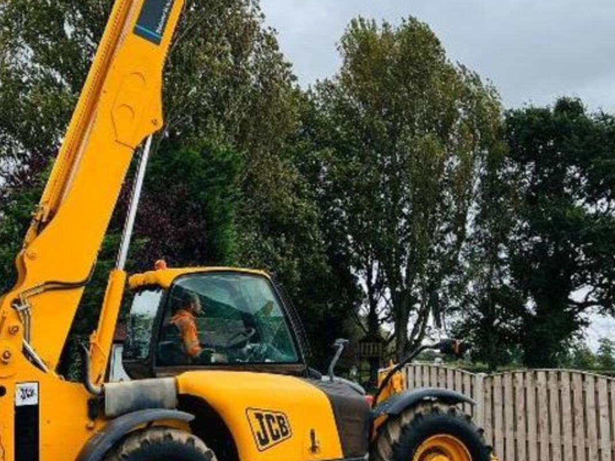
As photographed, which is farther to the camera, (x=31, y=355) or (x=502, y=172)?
(x=502, y=172)

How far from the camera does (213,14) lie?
62.1ft

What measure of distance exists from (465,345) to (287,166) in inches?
710

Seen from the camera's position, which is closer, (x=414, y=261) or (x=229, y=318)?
(x=229, y=318)

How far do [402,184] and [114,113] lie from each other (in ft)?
73.6

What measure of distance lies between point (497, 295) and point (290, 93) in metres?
12.6

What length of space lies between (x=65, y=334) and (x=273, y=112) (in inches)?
674

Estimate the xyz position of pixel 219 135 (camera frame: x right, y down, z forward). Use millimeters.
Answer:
(-1962, -2117, 18780)

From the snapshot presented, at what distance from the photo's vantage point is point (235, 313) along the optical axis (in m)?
6.11

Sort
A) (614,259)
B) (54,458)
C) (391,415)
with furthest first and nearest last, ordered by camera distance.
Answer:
1. (614,259)
2. (391,415)
3. (54,458)

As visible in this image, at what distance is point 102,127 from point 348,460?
2.86 metres

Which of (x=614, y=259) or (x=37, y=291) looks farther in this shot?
(x=614, y=259)

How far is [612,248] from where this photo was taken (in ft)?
106

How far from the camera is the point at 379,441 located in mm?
6126

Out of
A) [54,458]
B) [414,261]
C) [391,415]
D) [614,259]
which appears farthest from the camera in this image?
[614,259]

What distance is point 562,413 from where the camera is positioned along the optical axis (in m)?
7.98

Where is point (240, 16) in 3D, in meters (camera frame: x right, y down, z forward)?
(-1.67, -5.32, 20.86)

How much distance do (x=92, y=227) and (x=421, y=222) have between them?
72.7 ft

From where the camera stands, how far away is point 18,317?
17.3ft

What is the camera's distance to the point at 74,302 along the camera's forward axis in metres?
5.61

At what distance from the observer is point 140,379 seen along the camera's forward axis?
5966 millimetres

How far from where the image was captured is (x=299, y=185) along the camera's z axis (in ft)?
83.5

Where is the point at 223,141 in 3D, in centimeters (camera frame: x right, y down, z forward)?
(-190, -202, 1905)
